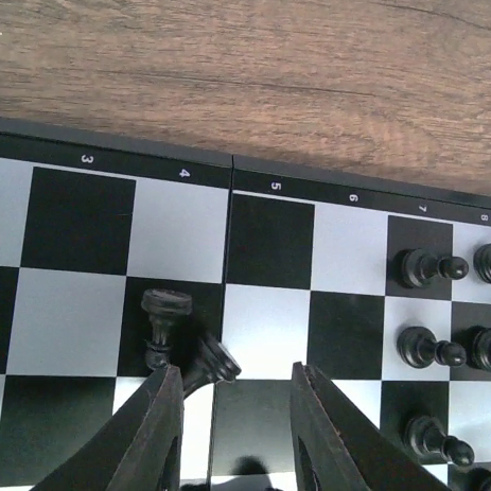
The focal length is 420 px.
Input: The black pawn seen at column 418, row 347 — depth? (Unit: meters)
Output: About 0.152 meters
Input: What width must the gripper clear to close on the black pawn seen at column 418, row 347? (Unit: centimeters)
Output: About 1.2 centimeters
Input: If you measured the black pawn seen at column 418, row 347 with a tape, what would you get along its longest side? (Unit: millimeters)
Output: About 24 millimeters
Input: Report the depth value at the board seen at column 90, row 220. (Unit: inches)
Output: About 5.2 inches
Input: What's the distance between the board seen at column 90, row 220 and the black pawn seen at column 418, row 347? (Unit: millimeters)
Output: About 124 millimeters
